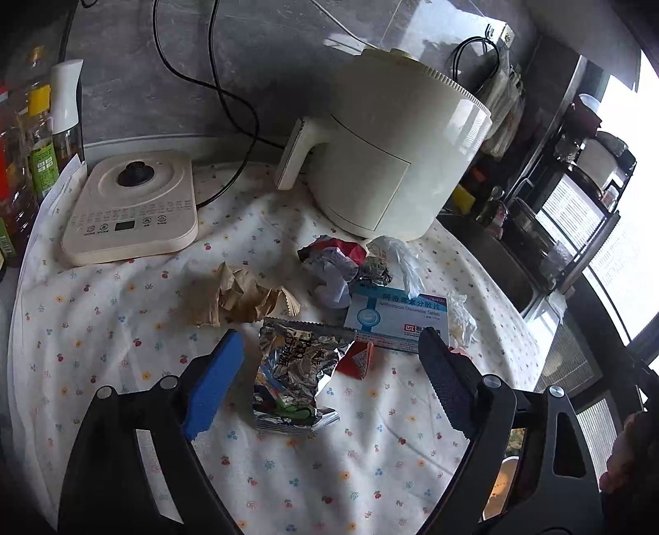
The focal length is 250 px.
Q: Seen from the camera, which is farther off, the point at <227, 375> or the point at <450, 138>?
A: the point at <450, 138>
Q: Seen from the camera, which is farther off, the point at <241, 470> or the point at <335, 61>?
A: the point at <335, 61>
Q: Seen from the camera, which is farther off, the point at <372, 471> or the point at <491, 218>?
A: the point at <491, 218>
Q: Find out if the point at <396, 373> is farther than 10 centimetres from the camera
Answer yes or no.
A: yes
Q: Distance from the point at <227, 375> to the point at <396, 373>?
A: around 18.7 centimetres
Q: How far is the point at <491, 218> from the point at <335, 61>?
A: around 53.3 centimetres
